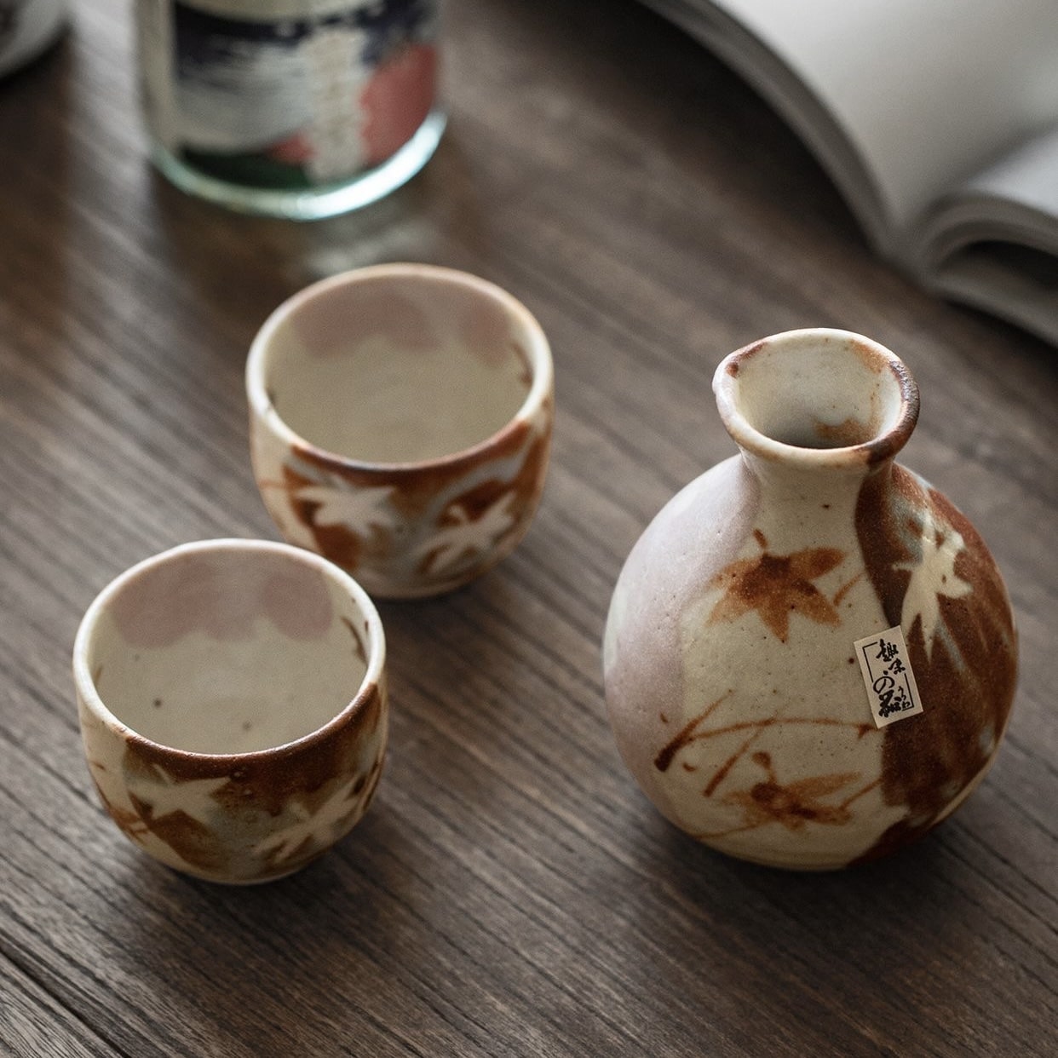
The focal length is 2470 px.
What's the range from the camera to the cup rim at column 219, row 548? Answer in centimetres. Digits only.
53

How far back from the lens is the white ceramic sake cup at column 232, row 704? Answer in centimetres. Digits only.
55

What's the z-distance of the ceramic sake bottle at column 812, row 621 from the camera? Answer in centimetres. Digits only.
48

